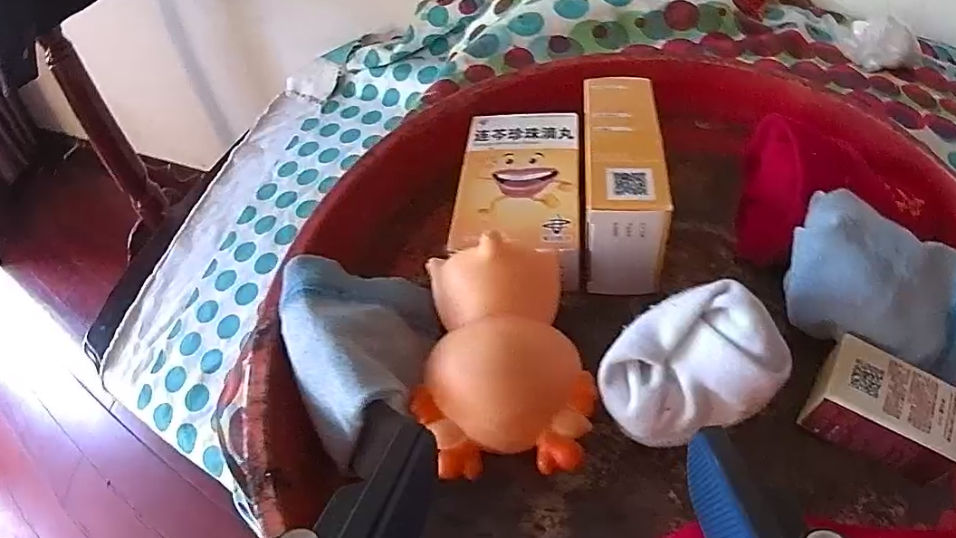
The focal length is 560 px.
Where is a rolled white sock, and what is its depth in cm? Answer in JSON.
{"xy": [695, 374], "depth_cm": 16.3}
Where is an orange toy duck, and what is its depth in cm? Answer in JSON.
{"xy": [501, 374], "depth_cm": 16.6}
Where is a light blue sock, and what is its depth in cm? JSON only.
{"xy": [877, 283], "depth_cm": 17.5}
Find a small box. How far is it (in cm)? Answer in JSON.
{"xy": [886, 407], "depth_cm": 16.4}
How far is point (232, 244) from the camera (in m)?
0.464
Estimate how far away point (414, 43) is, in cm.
54.4
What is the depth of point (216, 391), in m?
0.371
